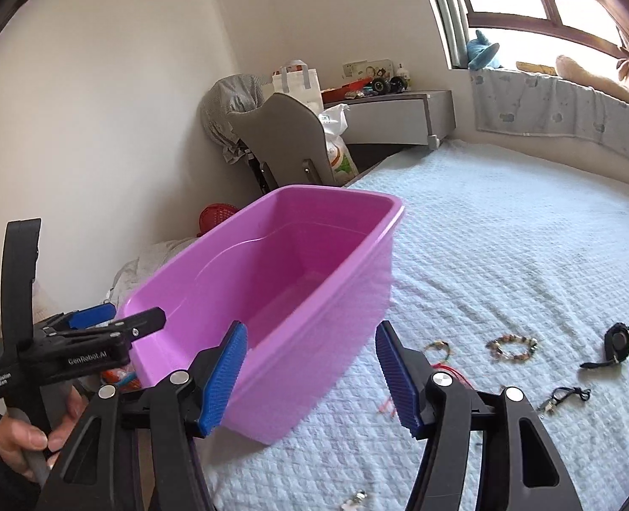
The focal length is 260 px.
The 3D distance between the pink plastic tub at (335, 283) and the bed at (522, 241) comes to 49.3 centimetres.
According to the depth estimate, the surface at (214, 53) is 107.6 centimetres from the camera.
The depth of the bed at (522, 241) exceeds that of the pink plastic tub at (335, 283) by 21.5 centimetres.
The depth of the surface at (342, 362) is 32.1 centimetres.
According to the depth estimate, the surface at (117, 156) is 90.6 centimetres from the camera.
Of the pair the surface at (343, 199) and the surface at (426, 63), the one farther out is the surface at (426, 63).
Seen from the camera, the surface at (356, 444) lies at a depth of 25.0 centimetres.
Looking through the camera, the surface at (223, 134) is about 114.1 centimetres away.
